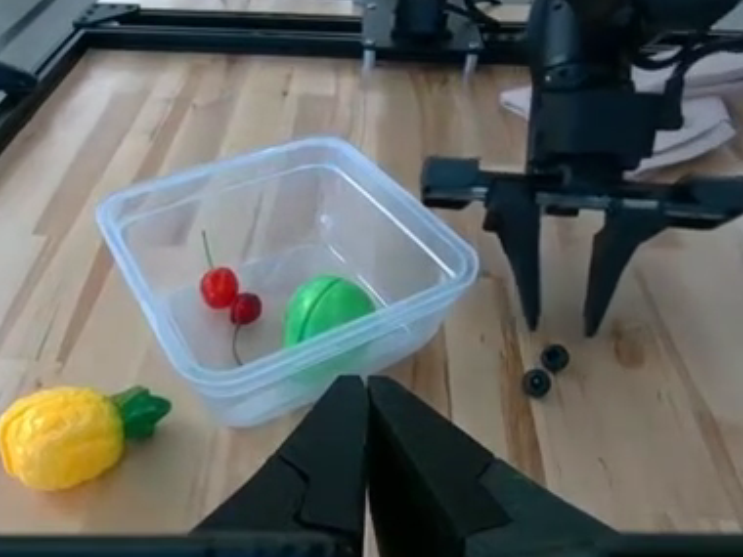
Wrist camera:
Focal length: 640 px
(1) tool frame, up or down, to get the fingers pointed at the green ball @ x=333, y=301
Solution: The gripper should go down.
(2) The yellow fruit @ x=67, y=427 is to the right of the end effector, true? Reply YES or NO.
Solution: NO
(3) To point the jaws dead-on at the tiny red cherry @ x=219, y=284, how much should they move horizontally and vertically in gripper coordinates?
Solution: You'd move 71 mm left and 69 mm down.
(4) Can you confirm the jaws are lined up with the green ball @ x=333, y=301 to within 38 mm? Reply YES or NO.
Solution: NO
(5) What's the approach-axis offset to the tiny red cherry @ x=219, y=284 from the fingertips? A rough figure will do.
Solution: 274 mm forward.
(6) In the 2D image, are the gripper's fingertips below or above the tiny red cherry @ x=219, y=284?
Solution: The gripper's fingertips appear below the tiny red cherry @ x=219, y=284 in the 2D image.
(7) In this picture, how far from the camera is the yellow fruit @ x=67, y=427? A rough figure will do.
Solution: 290 mm from the camera.
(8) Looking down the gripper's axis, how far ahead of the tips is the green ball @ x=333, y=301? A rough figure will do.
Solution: 225 mm more.
